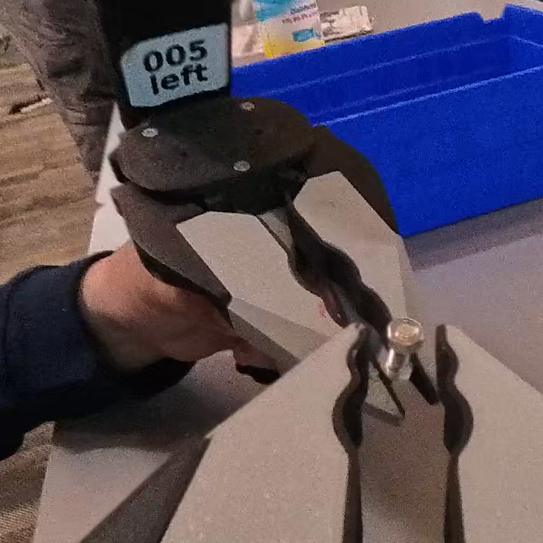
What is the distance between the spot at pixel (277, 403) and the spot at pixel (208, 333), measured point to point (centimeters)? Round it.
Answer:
About 18 cm, straight-line.
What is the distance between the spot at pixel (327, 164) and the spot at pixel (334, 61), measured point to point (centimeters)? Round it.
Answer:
About 38 cm, straight-line.
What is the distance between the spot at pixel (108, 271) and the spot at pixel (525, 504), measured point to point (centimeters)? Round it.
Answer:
About 26 cm, straight-line.
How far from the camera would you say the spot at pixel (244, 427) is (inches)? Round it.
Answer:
Looks like 4 in.
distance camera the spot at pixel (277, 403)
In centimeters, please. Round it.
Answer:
About 10 cm from the camera.
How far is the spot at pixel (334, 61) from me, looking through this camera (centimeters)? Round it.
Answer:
Maybe 58 cm.
